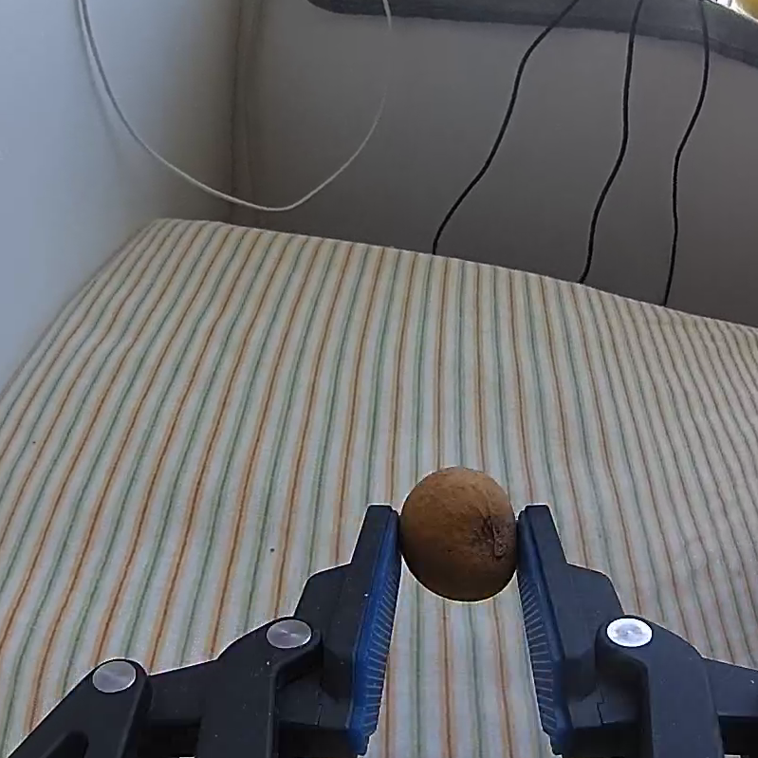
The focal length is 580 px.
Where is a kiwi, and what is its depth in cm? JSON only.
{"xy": [456, 514], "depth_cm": 11.0}
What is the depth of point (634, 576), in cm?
20.5
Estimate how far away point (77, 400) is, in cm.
20.7
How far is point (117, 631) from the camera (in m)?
0.146
